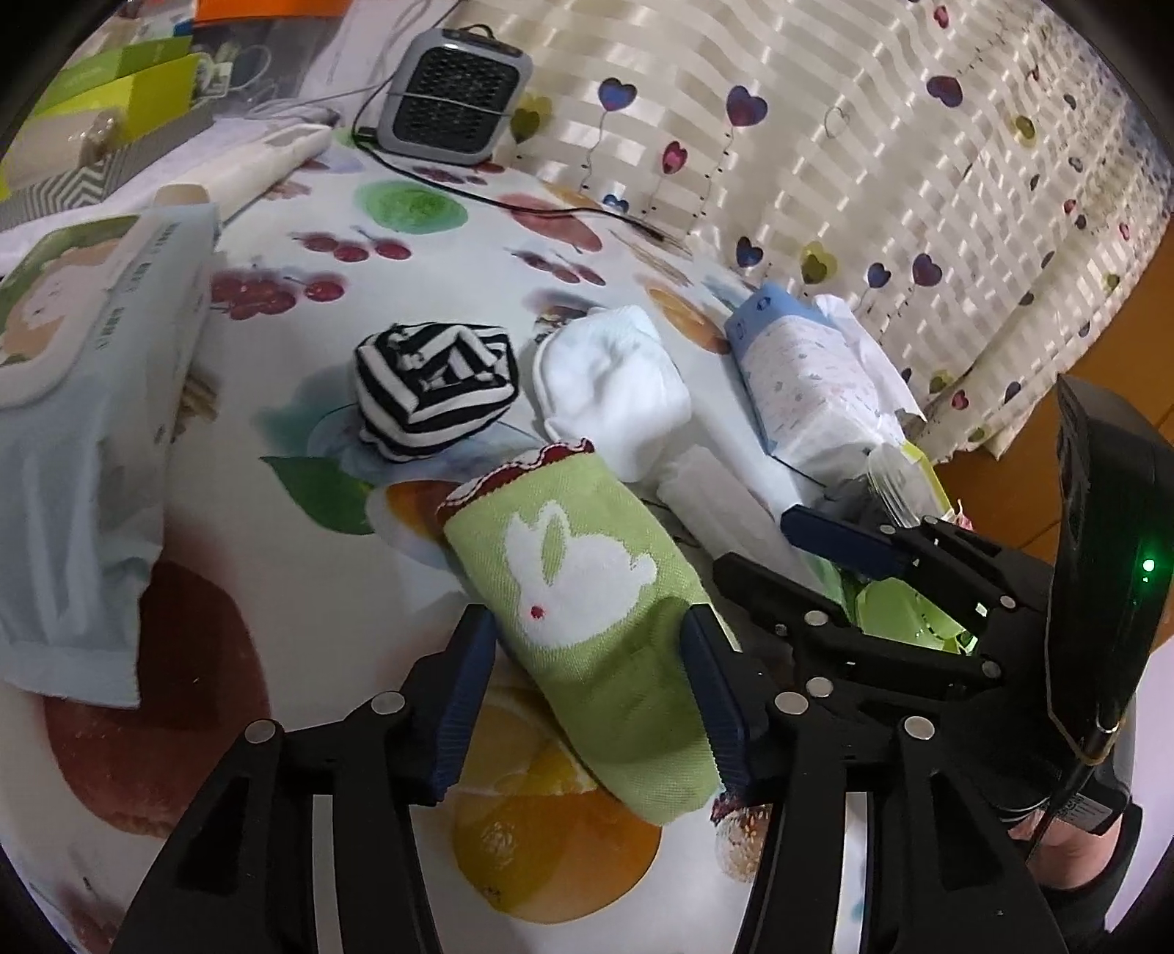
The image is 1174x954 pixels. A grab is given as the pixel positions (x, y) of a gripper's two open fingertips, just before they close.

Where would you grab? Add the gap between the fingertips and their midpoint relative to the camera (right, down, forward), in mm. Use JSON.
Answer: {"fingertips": [[347, 443], [523, 357]], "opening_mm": 89, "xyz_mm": [-51, -39, 158]}

